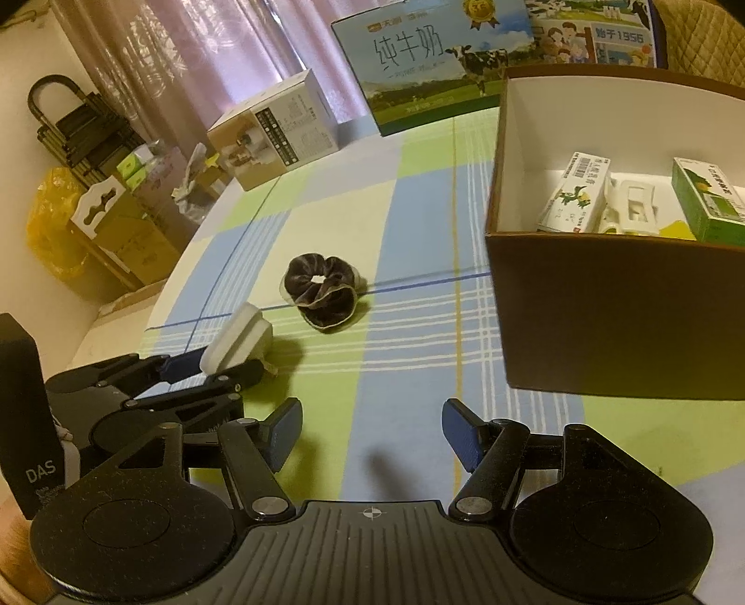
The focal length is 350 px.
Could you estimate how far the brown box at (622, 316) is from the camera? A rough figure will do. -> ~11 cm
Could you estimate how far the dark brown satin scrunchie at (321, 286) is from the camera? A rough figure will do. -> ~27 cm
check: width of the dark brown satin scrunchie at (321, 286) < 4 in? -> Yes
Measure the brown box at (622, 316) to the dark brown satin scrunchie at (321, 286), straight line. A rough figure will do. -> ~21 cm
